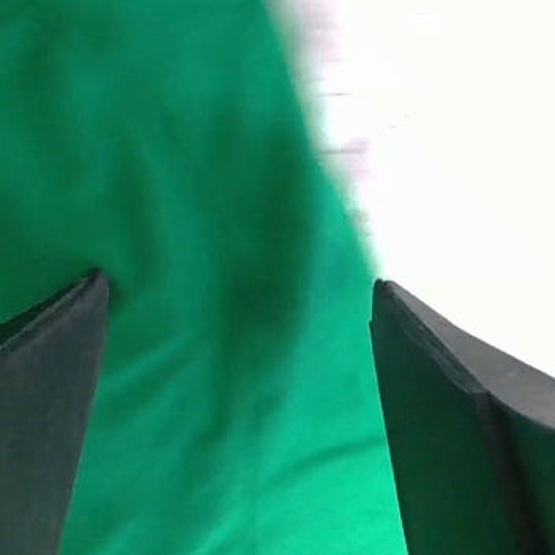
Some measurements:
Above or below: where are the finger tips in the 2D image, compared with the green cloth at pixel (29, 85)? The finger tips appear below the green cloth at pixel (29, 85) in the 2D image.
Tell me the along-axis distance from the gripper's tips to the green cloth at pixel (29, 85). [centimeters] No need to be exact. Estimated 3 cm.
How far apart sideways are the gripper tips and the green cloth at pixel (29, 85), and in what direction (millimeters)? Roughly 47 mm to the left.
